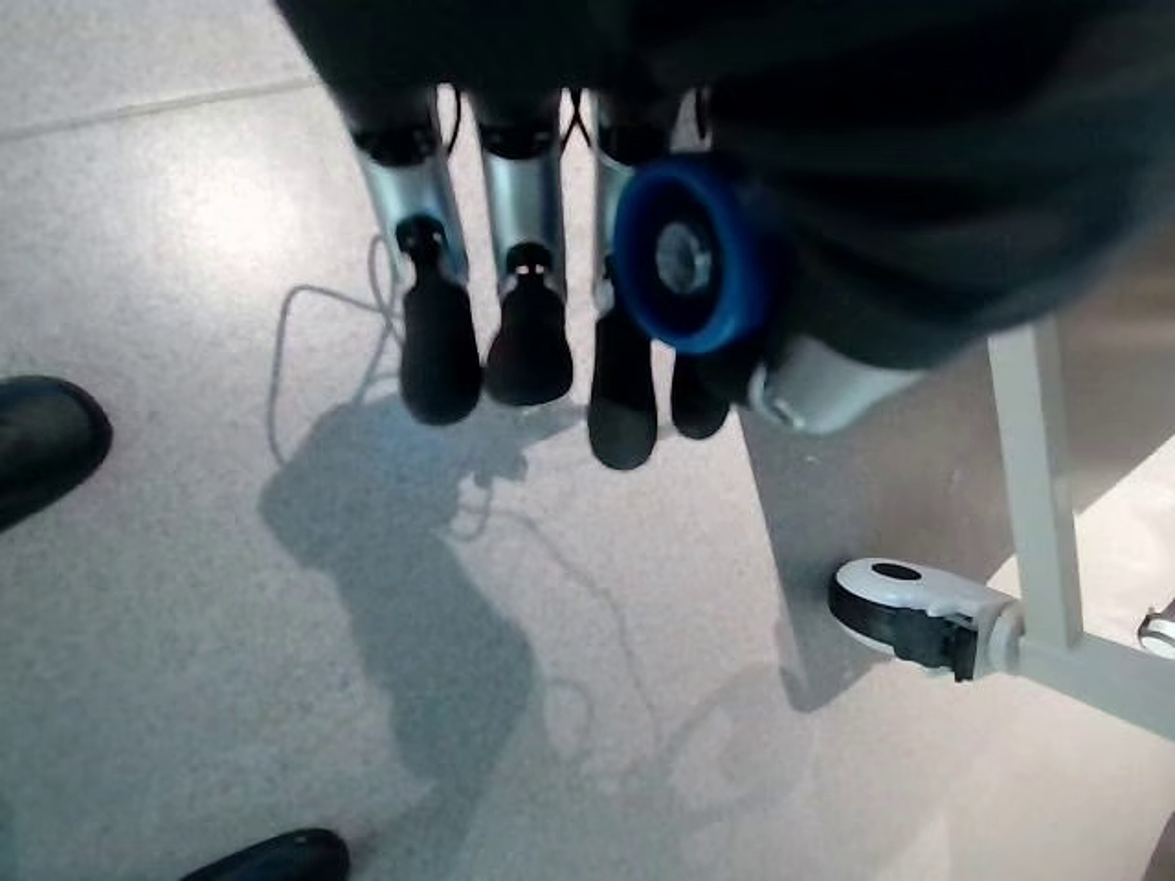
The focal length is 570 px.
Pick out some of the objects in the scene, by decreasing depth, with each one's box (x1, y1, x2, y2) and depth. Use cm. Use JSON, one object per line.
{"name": "white metal wheeled frame", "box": [832, 319, 1175, 740], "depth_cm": 44.5}
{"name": "black shoe", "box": [0, 376, 112, 530], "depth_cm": 30.3}

